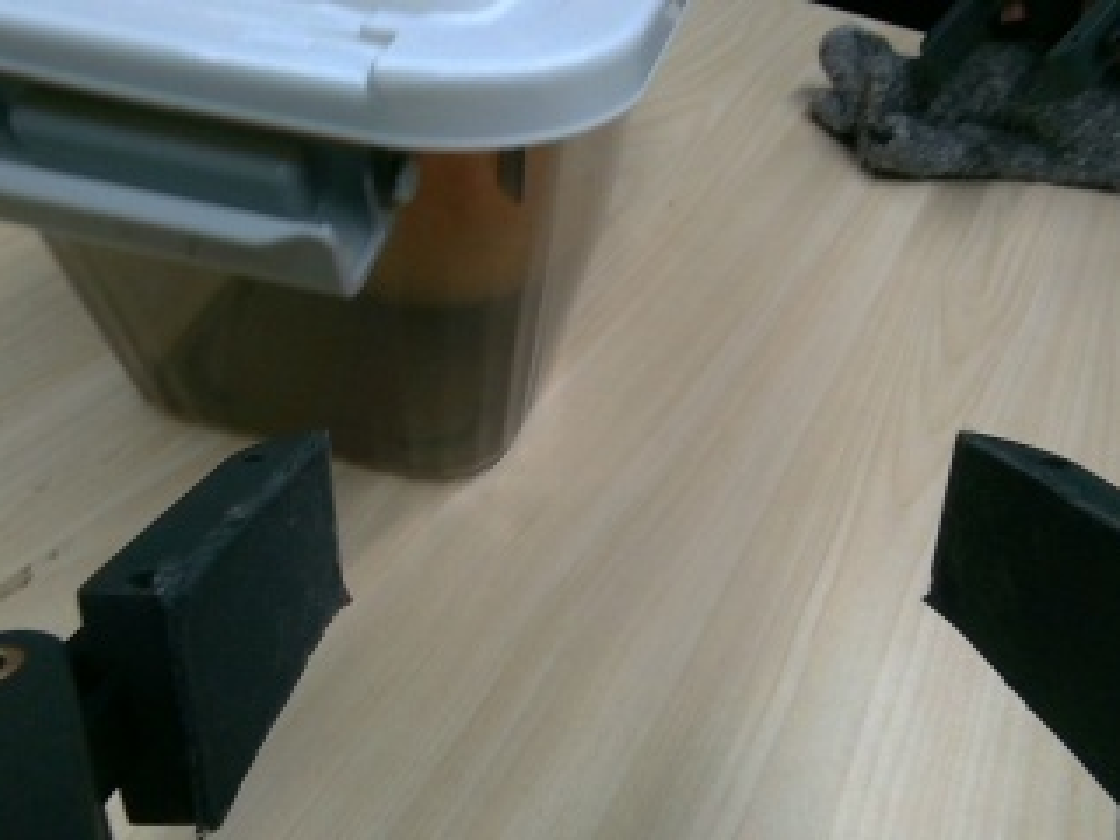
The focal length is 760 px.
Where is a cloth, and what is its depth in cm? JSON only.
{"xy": [971, 131], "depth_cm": 38.8}
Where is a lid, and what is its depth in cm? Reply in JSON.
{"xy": [407, 75], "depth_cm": 11.9}
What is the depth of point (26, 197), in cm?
12.5
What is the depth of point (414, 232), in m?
0.156
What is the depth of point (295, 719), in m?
0.180
